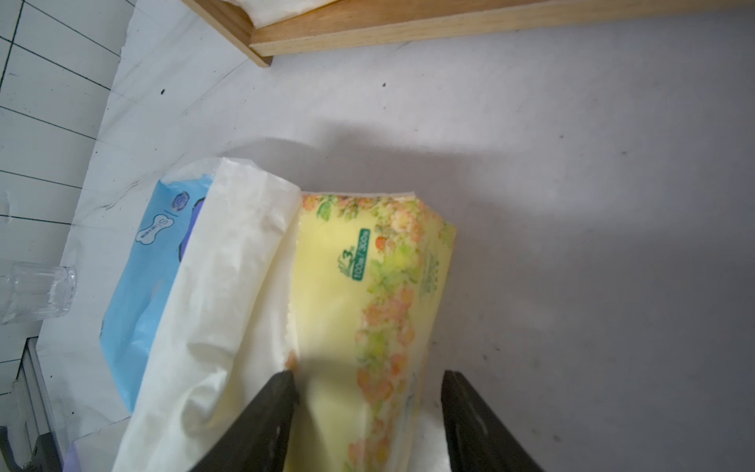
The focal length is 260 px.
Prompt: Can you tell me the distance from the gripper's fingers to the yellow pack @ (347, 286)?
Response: 1.5 inches

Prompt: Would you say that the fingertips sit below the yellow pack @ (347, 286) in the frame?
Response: yes

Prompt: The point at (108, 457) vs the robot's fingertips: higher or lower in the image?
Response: lower

